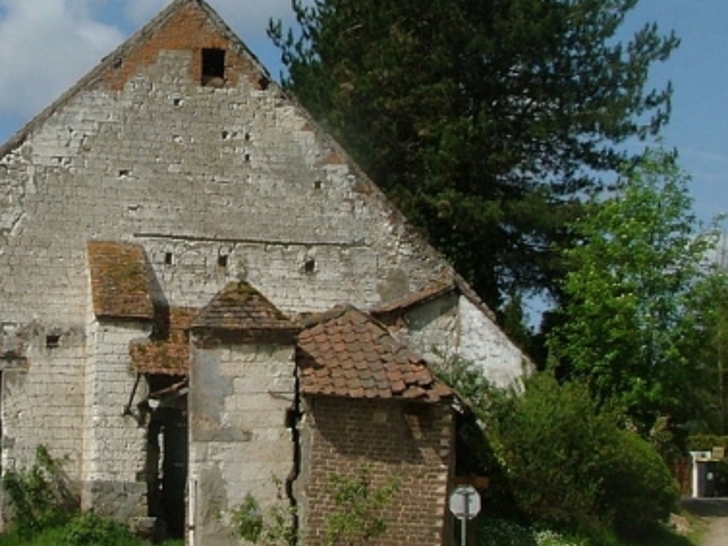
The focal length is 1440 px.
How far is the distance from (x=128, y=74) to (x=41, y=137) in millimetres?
1751

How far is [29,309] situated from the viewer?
21.4 meters

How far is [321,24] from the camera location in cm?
3217

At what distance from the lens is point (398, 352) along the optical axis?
53.1 feet

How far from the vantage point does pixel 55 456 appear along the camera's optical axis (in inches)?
835

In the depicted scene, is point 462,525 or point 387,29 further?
point 387,29

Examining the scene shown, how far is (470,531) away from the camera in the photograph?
17229mm

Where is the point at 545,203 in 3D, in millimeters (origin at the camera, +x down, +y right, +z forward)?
(-1400, 3634, 29210)

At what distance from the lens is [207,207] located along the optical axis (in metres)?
22.6

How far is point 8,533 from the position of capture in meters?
20.6

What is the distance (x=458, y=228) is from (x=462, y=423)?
28.9 feet

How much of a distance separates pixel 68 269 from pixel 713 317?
42.5 ft

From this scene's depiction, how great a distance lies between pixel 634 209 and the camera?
27757 mm

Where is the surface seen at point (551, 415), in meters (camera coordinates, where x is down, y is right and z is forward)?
(1.97, 2.58, 20.18)

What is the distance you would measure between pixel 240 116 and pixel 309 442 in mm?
9181

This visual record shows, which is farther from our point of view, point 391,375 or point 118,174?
point 118,174

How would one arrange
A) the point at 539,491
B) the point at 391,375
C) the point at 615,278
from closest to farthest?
the point at 391,375 → the point at 539,491 → the point at 615,278

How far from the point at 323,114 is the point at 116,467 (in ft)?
38.6

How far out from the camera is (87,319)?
21.6 metres

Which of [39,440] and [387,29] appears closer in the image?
[39,440]

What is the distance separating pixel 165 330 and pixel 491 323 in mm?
5187

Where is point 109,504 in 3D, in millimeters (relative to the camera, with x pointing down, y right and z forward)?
(3385, -3721, 20910)

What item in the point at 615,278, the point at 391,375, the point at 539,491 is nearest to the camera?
the point at 391,375
